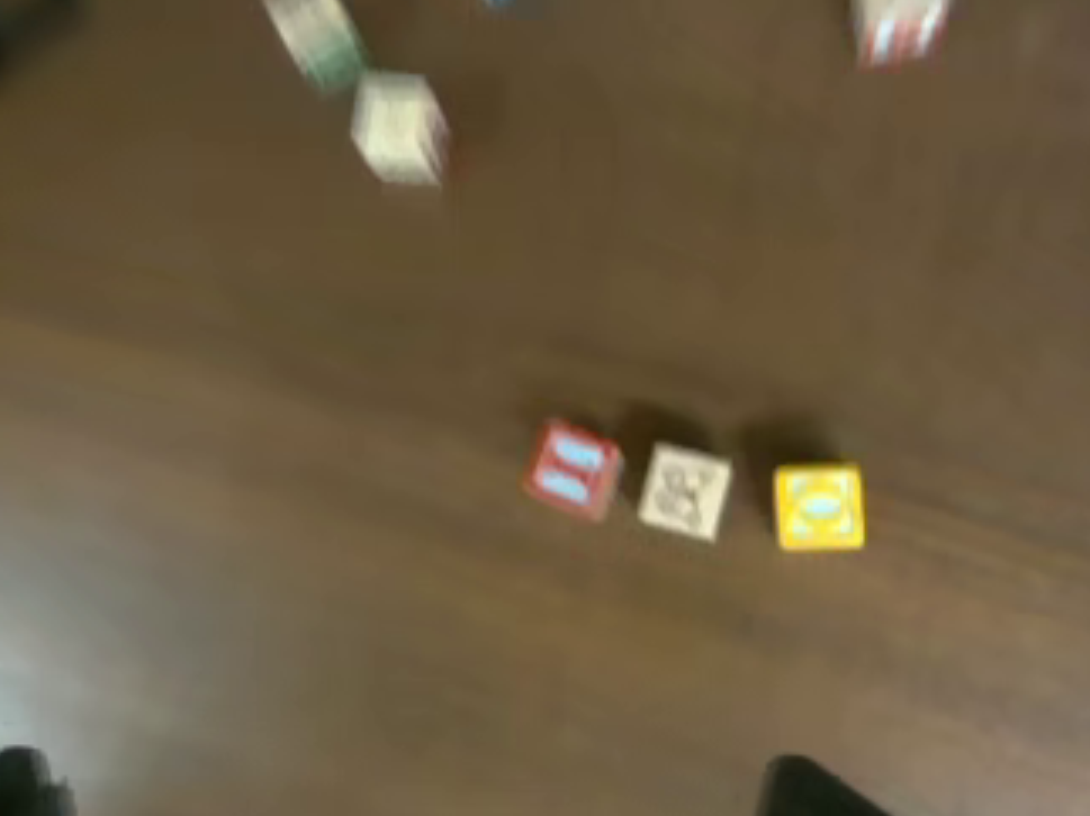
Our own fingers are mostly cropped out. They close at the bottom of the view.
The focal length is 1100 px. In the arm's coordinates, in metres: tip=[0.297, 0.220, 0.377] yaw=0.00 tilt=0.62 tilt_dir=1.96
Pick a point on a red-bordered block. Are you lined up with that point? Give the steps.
Red-bordered block: pixel (578, 467)
Where the gripper would land, going straight down: (642, 614)
Gap right in the picture ≈ -0.023 m
Gap up in the picture ≈ 0.061 m
Picture right, in the arm's axes = (cos(yaw), sin(yaw)) = (cos(0.00), sin(0.00)) = (1.000, 0.000)
Picture up, in the arm's axes = (-sin(yaw), cos(yaw)) = (0.000, 1.000)
Move = gap right · picture right + gap up · picture up = -0.023 · (1.000, 0.000) + 0.061 · (0.000, 1.000) = (-0.023, 0.061) m
New position = tip + move = (0.297, 0.220) + (-0.023, 0.061) = (0.274, 0.281) m
Distance to move = √((-0.023)² + 0.061²) = 0.065 m
Lined up (within 0.02 m)? 0.065 ≥ 0.02, so no
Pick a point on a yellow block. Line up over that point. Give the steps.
Yellow block: pixel (818, 490)
Where the gripper would land, going straight down: (642, 614)
Gap right in the picture ≈ 0.069 m
Gap up in the picture ≈ 0.050 m
Picture right, in the arm's axes = (cos(yaw), sin(yaw)) = (cos(0.00), sin(0.00)) = (1.000, 0.000)
Picture up, in the arm's axes = (-sin(yaw), cos(yaw)) = (0.000, 1.000)
Move = gap right · picture right + gap up · picture up = 0.069 · (1.000, 0.000) + 0.050 · (0.000, 1.000) = (0.069, 0.050) m
New position = tip + move = (0.297, 0.220) + (0.069, 0.050) = (0.366, 0.270) m
Distance to move = √(0.069² + 0.050²) = 0.085 m
Lined up before the move (within 0.02 m)? 0.085 ≥ 0.02, so no
